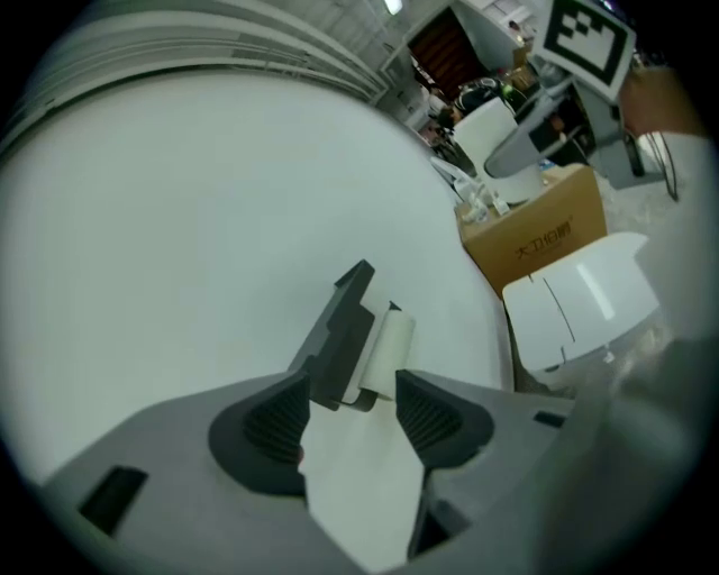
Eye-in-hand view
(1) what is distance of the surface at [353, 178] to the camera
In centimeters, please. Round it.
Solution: roughly 49 centimetres
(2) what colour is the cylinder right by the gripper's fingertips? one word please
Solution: white
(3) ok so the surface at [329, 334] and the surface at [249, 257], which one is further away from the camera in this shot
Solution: the surface at [249, 257]
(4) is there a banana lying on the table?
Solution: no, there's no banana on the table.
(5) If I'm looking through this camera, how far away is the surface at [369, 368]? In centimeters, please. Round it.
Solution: roughly 17 centimetres
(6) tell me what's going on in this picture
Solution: a grey gripper with dark ribbed fingertips is reaching over a white tabletop, where a dark angular object and a pale cylinder sit just in front of the fingertips. off to the right there's a cardboard box with writing on it, a shiny white rounded panel, and a grey piece with a black and white square marker. the background at the top right looks cluttered.
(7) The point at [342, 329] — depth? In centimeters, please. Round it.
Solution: roughly 16 centimetres
